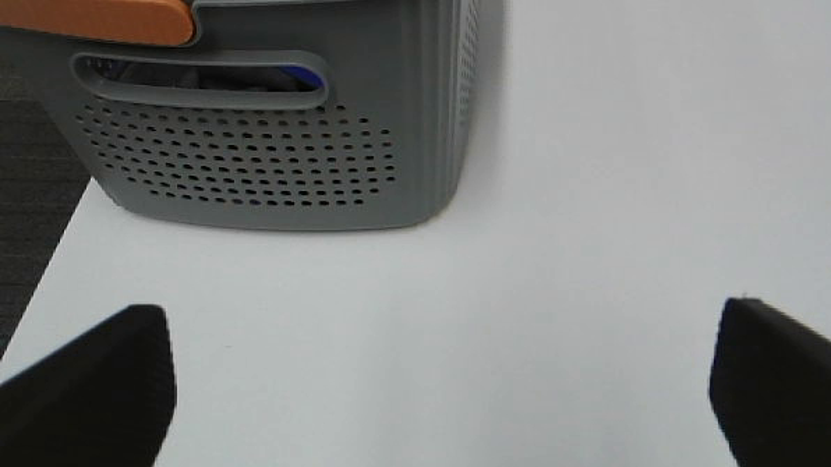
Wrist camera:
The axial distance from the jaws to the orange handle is 0.194m.
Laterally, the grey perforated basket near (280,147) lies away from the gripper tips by 0.083m left.
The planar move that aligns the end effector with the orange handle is 0.146m left and 0.035m up.
